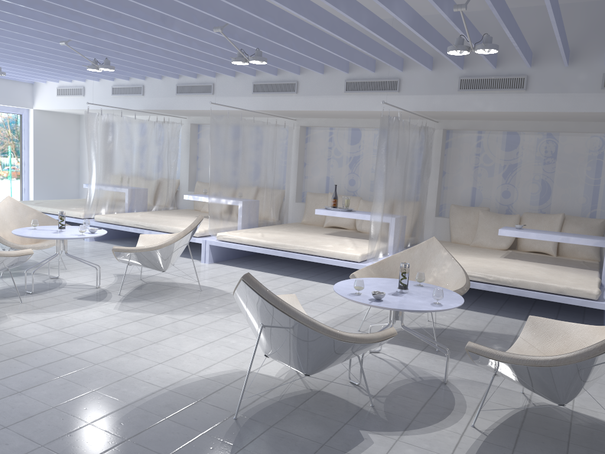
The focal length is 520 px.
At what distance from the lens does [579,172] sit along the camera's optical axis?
6.40 metres

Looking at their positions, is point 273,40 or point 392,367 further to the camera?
point 273,40

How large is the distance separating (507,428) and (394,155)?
3.38 metres

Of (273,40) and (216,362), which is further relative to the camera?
(273,40)

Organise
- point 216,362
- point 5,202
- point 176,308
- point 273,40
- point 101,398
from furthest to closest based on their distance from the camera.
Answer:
point 5,202 > point 273,40 > point 176,308 > point 216,362 > point 101,398

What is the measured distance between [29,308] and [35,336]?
72 centimetres

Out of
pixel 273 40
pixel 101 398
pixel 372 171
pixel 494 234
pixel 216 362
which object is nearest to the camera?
pixel 101 398

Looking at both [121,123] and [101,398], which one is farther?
[121,123]

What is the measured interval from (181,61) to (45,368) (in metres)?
4.34

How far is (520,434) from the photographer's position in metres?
2.70

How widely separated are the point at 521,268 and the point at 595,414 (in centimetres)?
239

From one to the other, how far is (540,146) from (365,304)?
4.66 meters

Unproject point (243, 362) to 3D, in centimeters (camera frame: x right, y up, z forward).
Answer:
(-39, -89, 344)

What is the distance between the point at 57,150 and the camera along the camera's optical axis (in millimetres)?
10153

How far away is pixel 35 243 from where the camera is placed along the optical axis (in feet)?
18.7

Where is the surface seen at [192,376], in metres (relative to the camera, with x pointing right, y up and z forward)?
(-0.66, -0.90, 3.17)

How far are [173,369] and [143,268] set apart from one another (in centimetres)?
304

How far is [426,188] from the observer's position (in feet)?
22.6

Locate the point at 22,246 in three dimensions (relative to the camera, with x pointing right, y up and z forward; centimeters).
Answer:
(-286, -20, 535)

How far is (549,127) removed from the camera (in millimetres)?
6344

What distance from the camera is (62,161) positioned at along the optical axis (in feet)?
33.7

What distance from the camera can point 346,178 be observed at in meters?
7.94

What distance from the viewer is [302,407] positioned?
2.85 metres
